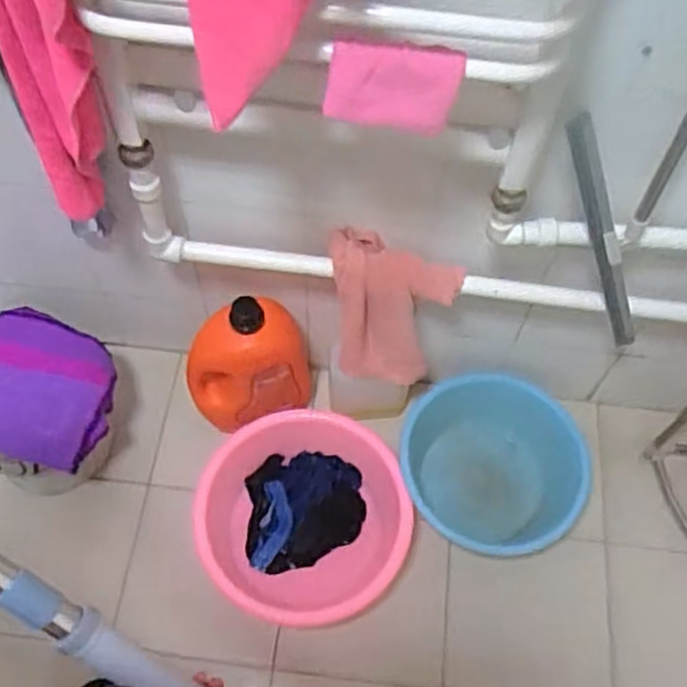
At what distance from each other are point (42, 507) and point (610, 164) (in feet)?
3.933

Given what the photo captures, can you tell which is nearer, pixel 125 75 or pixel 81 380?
pixel 125 75

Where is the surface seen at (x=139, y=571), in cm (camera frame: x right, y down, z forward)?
(-37.6, 42.1, 135.2)

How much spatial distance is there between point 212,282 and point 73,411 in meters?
0.333

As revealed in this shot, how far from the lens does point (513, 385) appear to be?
4.665ft

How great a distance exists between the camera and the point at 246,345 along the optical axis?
1.271 meters

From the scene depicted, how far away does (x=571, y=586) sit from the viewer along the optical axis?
142.8 centimetres

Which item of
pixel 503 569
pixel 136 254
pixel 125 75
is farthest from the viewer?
pixel 503 569

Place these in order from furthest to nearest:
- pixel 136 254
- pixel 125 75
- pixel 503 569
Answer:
pixel 503 569 > pixel 136 254 > pixel 125 75

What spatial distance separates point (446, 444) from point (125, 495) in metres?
0.648

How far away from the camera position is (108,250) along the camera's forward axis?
131.2cm

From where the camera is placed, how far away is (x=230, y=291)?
132.8 centimetres

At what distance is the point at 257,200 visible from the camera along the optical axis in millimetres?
1190

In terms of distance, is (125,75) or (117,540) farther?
(117,540)

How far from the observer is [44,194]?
1214 mm

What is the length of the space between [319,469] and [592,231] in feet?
2.440

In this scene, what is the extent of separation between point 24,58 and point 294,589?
98.2cm

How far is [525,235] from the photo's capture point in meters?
1.027

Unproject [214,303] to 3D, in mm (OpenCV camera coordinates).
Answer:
(-242, -74, 1369)

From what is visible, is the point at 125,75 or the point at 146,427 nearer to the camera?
the point at 125,75

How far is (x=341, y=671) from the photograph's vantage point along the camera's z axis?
132.8 centimetres

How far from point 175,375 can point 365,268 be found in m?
0.576

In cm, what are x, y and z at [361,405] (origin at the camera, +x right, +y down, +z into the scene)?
(3.8, 13.3, 157.9)
